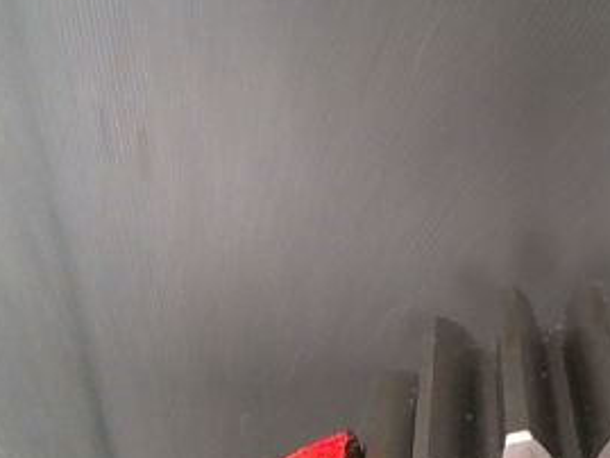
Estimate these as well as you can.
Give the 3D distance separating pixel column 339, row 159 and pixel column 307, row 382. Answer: roughly 0.032 m
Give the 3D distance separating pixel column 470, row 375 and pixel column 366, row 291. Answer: roughly 0.034 m
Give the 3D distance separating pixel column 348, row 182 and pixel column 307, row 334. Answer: roughly 0.022 m
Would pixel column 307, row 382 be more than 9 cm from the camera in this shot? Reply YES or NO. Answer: YES.
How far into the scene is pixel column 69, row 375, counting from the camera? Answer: The camera is 0.126 m from pixel column 69, row 375.
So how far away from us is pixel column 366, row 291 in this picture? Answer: Depth: 0.116 m.
